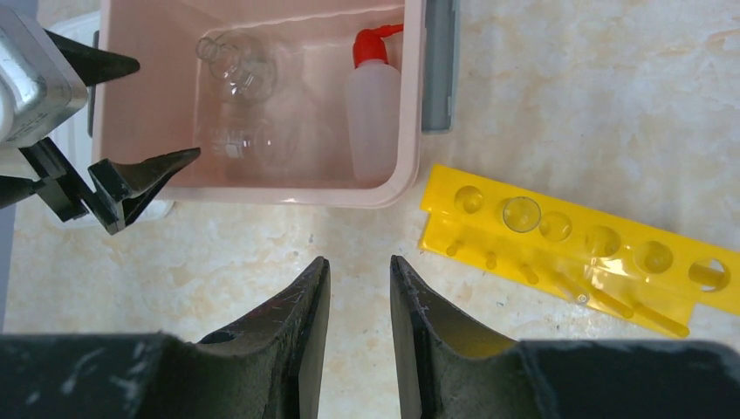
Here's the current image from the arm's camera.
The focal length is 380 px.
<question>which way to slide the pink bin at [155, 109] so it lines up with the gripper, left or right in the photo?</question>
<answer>Right</answer>
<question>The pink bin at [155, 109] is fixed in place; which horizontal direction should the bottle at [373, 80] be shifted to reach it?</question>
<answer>Left</answer>
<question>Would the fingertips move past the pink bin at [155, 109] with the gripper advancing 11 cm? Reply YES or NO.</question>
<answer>NO</answer>
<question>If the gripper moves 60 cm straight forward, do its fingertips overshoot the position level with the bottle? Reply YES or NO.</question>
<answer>YES</answer>
